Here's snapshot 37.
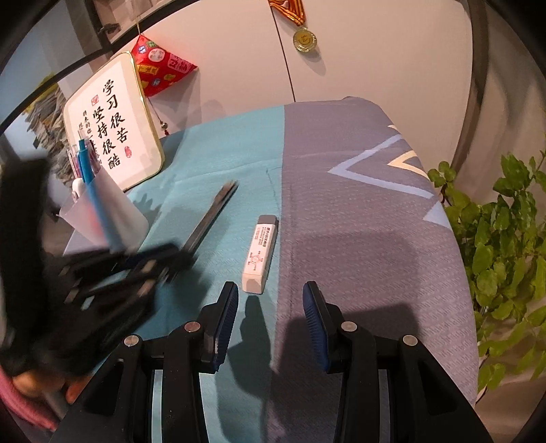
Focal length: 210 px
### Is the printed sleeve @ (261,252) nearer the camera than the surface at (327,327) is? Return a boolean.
False

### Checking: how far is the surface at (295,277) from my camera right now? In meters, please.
0.148 m

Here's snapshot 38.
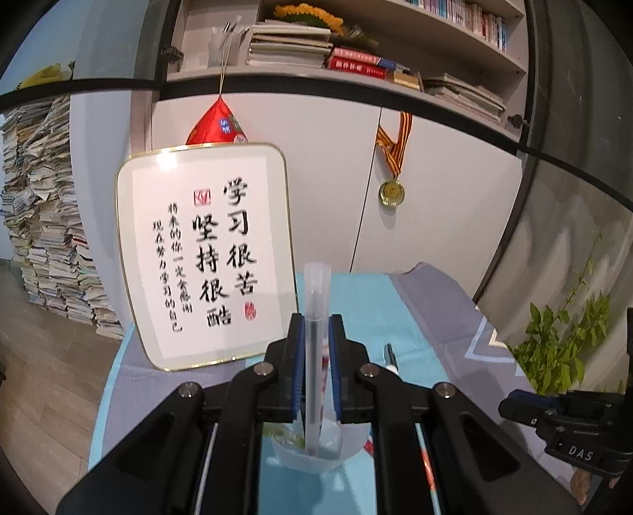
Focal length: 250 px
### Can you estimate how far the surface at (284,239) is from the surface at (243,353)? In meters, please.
0.142 m

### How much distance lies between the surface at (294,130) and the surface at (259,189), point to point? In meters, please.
0.292 m

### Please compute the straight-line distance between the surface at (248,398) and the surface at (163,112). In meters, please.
0.594 m

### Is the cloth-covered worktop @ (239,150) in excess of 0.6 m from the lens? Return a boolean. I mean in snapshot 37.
False

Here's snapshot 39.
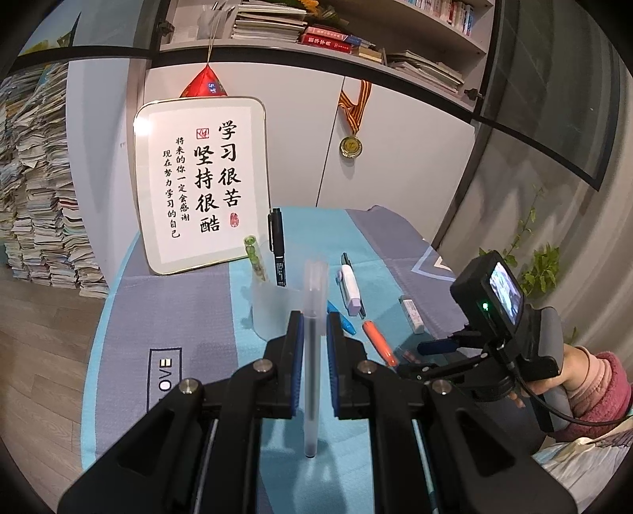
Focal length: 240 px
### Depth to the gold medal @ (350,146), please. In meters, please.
0.617 m

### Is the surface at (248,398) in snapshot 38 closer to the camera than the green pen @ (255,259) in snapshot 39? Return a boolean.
True

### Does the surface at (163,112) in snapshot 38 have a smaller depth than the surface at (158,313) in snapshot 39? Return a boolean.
False

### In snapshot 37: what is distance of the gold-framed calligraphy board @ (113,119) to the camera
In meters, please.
0.234 m

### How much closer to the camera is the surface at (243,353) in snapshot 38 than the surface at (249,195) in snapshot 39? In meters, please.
0.066 m

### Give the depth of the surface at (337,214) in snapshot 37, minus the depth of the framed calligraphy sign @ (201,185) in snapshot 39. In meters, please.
-0.120 m

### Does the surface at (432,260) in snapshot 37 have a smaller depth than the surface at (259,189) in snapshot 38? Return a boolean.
True

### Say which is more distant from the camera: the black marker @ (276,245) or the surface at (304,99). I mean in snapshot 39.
The surface at (304,99)

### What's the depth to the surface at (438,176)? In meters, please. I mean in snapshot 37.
0.353 m

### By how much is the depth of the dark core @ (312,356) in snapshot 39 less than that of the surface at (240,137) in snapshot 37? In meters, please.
0.165 m

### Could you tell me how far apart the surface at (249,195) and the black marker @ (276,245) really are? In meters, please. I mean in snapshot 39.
0.137 m

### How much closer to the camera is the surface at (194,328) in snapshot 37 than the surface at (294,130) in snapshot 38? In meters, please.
0.395 m

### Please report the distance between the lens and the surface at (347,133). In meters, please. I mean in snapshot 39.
0.606 m

